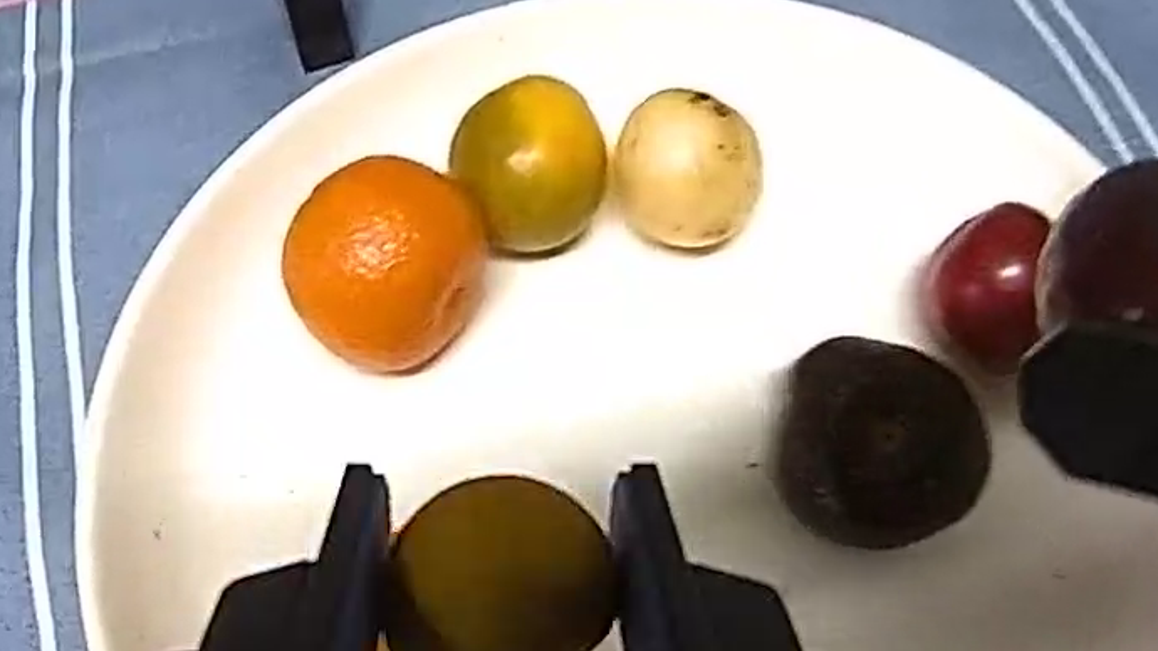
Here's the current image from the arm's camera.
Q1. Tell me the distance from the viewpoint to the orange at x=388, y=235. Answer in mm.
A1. 212 mm

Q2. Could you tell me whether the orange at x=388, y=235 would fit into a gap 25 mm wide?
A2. No

